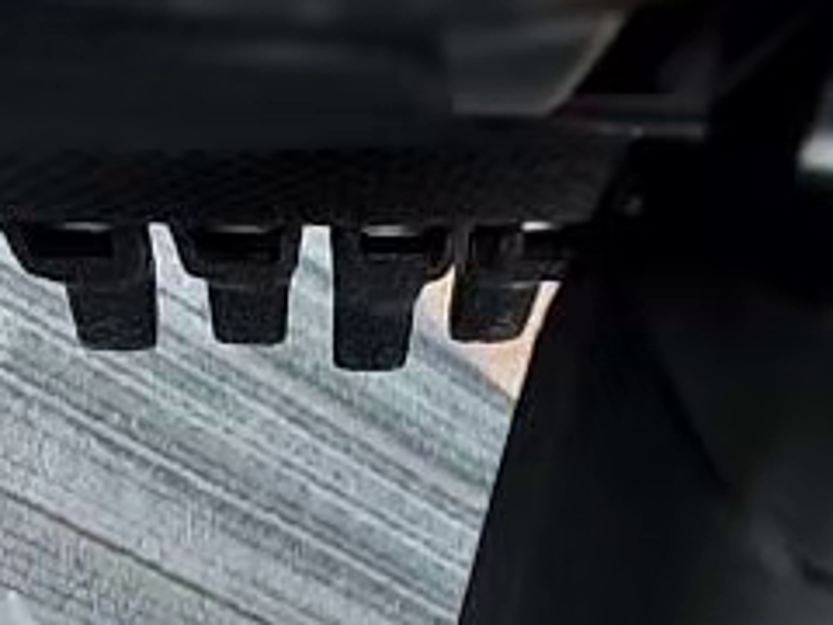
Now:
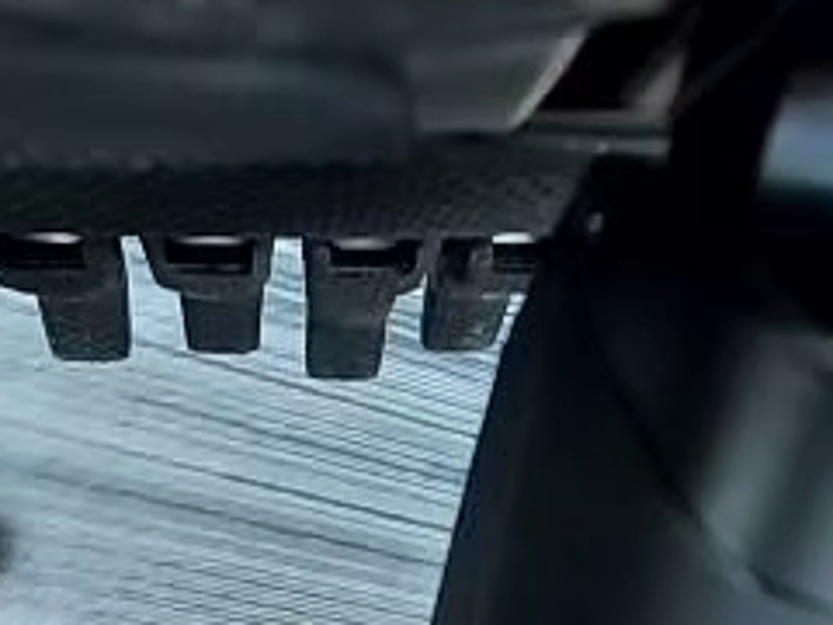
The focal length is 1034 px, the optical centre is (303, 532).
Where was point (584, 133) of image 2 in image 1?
on the gripper
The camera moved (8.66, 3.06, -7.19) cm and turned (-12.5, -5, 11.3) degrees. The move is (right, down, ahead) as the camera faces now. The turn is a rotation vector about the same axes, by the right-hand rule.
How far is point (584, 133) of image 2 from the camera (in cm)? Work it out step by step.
Same point in image 1: it moves with the camera, so can't triangulate
Estimated depth ≈ 5.8 cm
